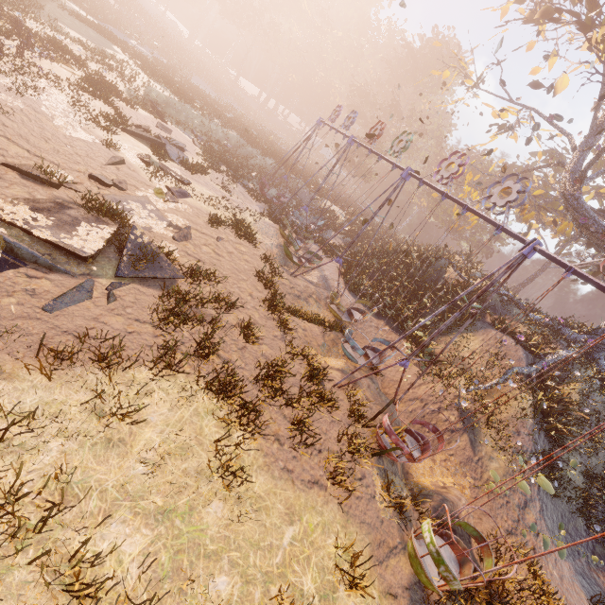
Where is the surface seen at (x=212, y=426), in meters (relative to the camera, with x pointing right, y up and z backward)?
(-1.69, -2.33, -5.68)

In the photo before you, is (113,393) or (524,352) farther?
(524,352)

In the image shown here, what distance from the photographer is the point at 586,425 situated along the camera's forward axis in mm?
12758

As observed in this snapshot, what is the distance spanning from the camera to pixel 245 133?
30.8 meters

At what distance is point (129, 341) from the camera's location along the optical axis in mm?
5977

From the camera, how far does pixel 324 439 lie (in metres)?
7.15

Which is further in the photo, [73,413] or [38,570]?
[73,413]

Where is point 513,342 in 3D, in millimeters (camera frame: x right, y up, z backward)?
(10608, -2017, -15188)

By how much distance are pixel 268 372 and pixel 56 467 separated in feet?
14.2

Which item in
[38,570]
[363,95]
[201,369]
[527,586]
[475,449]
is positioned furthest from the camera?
[363,95]

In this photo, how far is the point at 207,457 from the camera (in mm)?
5199

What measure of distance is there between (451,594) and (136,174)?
1539 centimetres

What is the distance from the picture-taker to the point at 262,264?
12.5 metres

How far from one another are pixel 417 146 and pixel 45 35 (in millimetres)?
52951

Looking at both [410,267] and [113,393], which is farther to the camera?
[410,267]

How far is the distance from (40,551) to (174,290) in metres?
5.34

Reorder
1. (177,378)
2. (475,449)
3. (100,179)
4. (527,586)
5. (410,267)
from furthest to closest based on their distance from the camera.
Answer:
1. (410,267)
2. (475,449)
3. (100,179)
4. (527,586)
5. (177,378)

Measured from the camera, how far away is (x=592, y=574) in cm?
1045

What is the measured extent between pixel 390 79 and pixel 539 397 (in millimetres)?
59128

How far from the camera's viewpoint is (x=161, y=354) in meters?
6.18

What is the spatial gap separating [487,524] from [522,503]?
2.49 meters

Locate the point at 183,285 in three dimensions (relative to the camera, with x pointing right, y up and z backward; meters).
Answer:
(-3.28, 0.48, -8.37)

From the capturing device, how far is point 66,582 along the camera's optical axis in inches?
129
